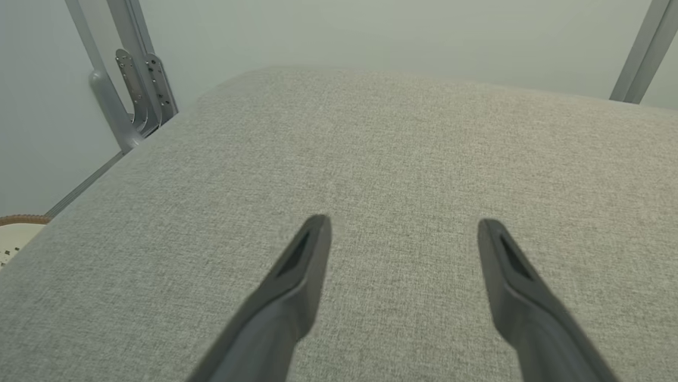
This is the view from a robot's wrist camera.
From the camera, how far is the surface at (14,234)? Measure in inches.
22.2

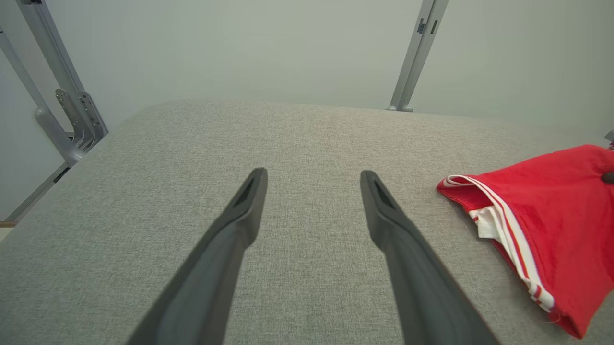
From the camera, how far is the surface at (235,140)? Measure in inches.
13.0

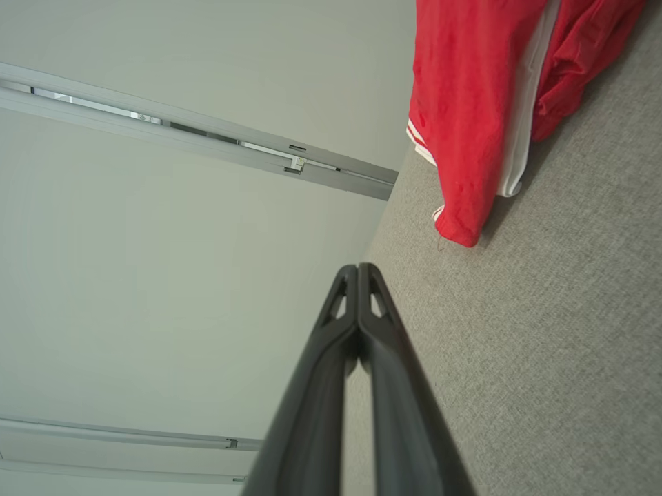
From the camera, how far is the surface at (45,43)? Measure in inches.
17.2

